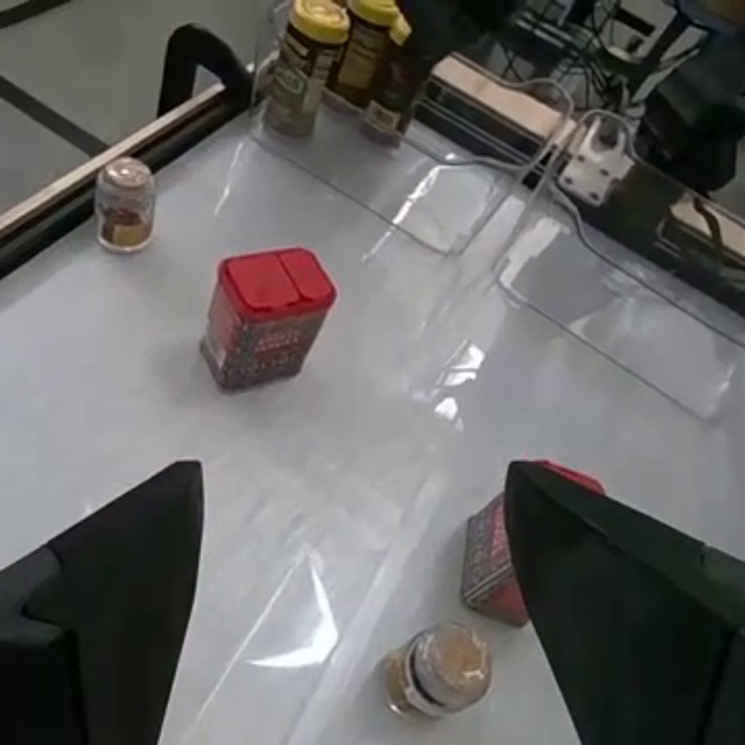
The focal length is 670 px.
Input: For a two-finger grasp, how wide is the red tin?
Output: The width across the red tin works out to 7.0 centimetres.
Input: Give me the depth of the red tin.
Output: Looking through the camera, the red tin is about 39.1 centimetres away.
